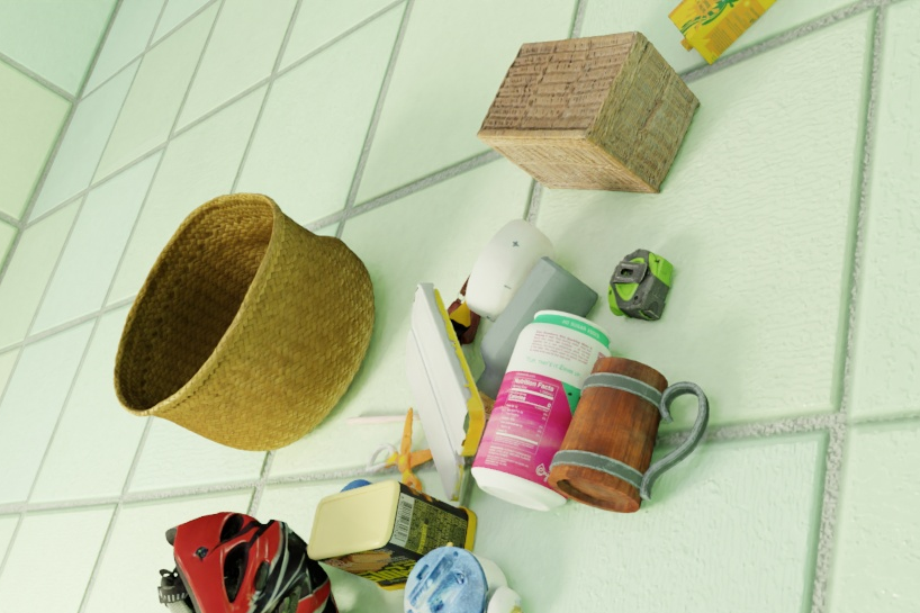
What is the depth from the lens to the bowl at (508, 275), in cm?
103.0
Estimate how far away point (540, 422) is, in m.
0.878
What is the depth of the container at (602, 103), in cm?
103.4
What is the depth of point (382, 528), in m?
0.958
